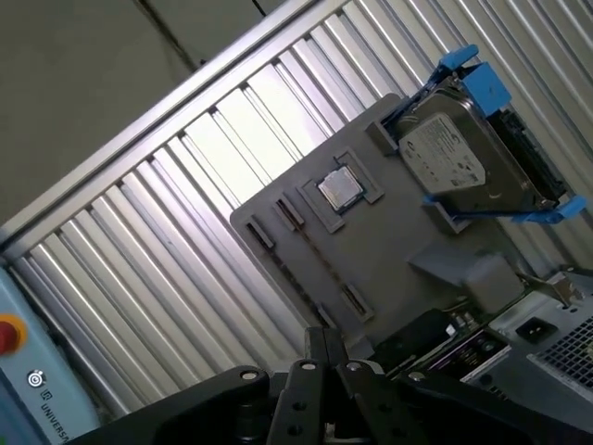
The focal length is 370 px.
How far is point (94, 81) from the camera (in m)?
1.064
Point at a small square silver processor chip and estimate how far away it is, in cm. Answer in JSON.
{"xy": [340, 187], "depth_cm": 34.7}
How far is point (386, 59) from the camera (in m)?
0.360
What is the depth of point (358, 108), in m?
0.361
